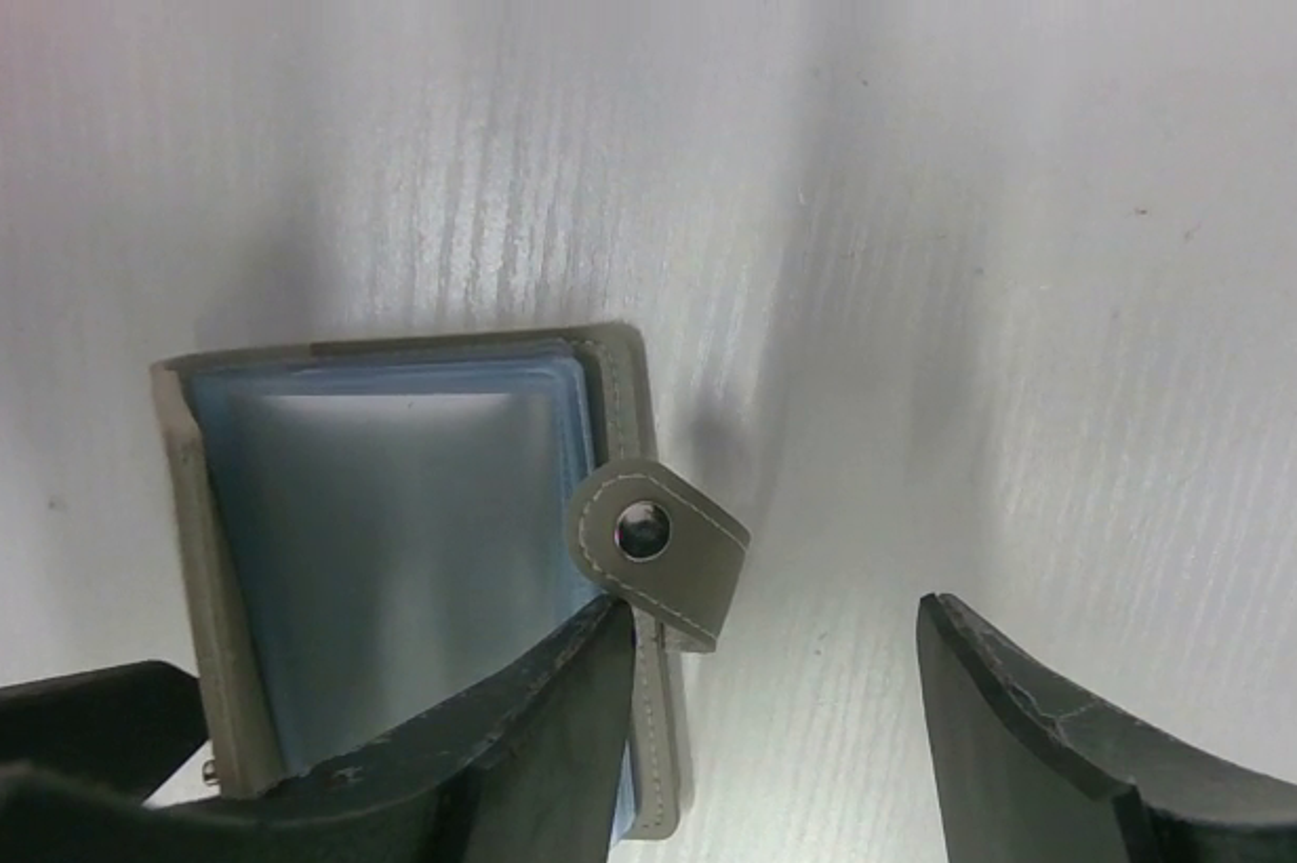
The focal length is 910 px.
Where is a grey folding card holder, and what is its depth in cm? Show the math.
Position in the image: (653, 546)
Endpoints: (190, 611), (737, 574)
Size in pixels = √((737 − 190)² + (611 − 574)²) = 548 px
Real size ≈ 9.1 cm
Distance from the camera = focal length × real size ÷ size in pixels = 910 × 9.1 ÷ 548 = 15.1 cm
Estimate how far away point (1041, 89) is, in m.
0.149
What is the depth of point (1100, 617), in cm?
17.6
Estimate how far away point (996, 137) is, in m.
0.151
